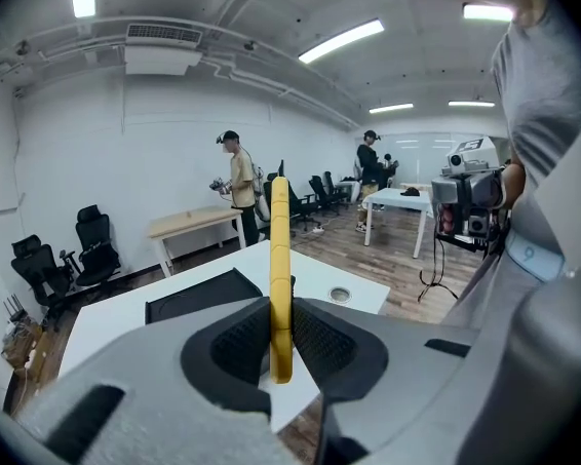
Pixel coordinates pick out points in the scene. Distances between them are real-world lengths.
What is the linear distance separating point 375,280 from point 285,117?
3.393m

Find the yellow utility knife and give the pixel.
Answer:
(279, 260)

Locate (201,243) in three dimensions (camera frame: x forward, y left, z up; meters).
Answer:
(2.287, 1.430, -0.198)

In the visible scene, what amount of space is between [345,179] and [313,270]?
533.7 centimetres

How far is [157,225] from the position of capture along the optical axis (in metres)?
1.376

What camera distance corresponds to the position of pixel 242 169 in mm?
1597

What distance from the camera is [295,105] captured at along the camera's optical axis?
114.73 inches

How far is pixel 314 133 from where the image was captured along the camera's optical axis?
3.580 metres

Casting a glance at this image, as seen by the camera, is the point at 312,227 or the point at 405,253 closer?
the point at 405,253

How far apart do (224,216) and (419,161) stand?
564.4 cm

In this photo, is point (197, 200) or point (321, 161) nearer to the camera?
point (197, 200)

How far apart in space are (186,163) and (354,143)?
549.9 cm

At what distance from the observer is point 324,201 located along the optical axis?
350.4 centimetres

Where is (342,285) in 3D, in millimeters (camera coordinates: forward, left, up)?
(441, -153, -158)

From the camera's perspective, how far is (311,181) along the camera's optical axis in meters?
3.585

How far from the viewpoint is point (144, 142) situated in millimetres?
1324

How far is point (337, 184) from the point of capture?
15.576ft

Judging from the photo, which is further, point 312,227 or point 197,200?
point 312,227
